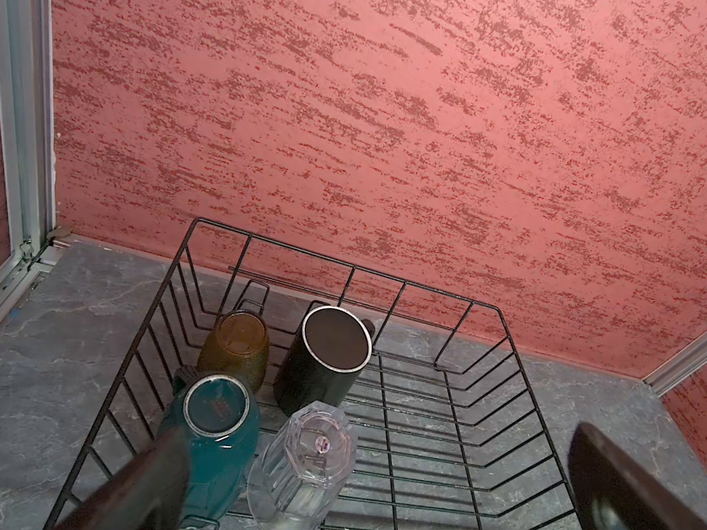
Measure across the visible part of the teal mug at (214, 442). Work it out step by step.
Real size ~ 10.6 cm
Edge pixels: (197, 381), (232, 505)
Apparent size = sqrt((232 - 197)**2 + (505 - 381)**2) = 129 px
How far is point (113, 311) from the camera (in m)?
0.453
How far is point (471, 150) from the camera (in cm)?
50.4
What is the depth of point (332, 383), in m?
0.387
